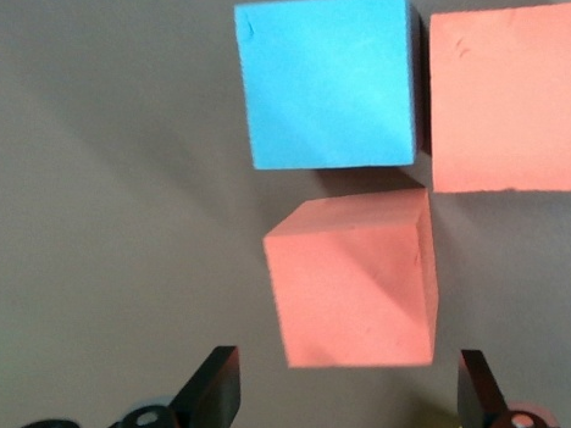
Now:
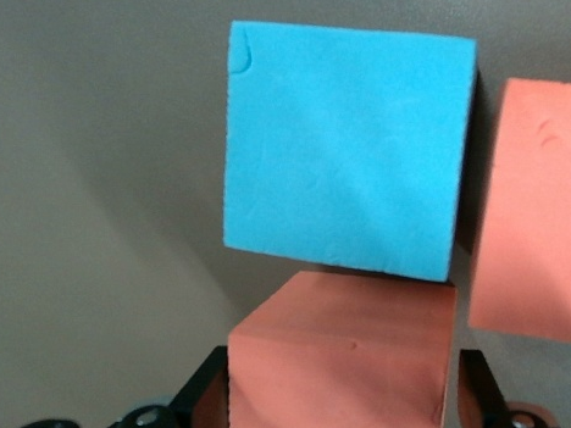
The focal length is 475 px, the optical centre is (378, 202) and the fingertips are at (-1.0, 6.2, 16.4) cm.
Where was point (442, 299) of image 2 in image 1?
[415, 195]
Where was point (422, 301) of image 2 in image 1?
[400, 198]
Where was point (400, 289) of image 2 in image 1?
[384, 195]
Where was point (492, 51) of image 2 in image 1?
out of view
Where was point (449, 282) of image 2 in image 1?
[420, 183]
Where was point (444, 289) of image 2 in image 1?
[416, 190]
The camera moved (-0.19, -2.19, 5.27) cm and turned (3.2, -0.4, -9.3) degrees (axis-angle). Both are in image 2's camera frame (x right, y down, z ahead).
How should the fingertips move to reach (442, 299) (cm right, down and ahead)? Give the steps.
Match in image 1: (415, 195)
Lens distortion: small
With the camera's turn undone = (415, 195) rotated by (-3.2, 0.4, 9.3) degrees = (417, 228)
Parallax in y = 228 - 299 = -71 px
Pixels from centre = 228 - 202 = 26 px
Depth = (focal length * move down - pixels from centre * move ahead) / parallax = (475 * (-2.19) - 26 * 5.27) / (-71) = (-1040.25 - 137.02) / (-71) = -1177.27 / (-71) = 16.6 cm
Right of the camera = (x - centre x) * depth / focal length = (442 - 378) * 16.6 / 475 = 2.2 cm
Down from the camera = (y - centre y) * depth / focal length = (299 - 202) * 16.6 / 475 = 3.4 cm
Offset = (right, down, depth) - fingertips = (2.2, 3.4, 16.6) - (-1.0, 6.2, 16.4) = (3.2, -2.8, 0.2) cm
If I closed now, would that point be between the fingertips? no
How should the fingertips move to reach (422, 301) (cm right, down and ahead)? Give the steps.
Match in image 1: (400, 198)
Lens distortion: small
With the camera's turn undone = (400, 198) rotated by (-3.2, 0.4, 9.3) degrees = (402, 228)
Parallax in y = 228 - 301 = -73 px
Pixels from centre = 228 - 202 = 26 px
Depth = (focal length * move down - pixels from centre * move ahead) / parallax = (475 * (-2.19) - 26 * 5.27) / (-73) = (-1040.25 - 137.02) / (-73) = -1177.27 / (-73) = 16.1 cm
Right of the camera = (x - centre x) * depth / focal length = (422 - 378) * 16.1 / 475 = 1.5 cm
Down from the camera = (y - centre y) * depth / focal length = (301 - 202) * 16.1 / 475 = 3.4 cm
Offset = (right, down, depth) - fingertips = (1.5, 3.4, 16.1) - (-1.0, 6.2, 16.4) = (2.5, -2.8, -0.3) cm
If I closed now, would that point be between the fingertips? no
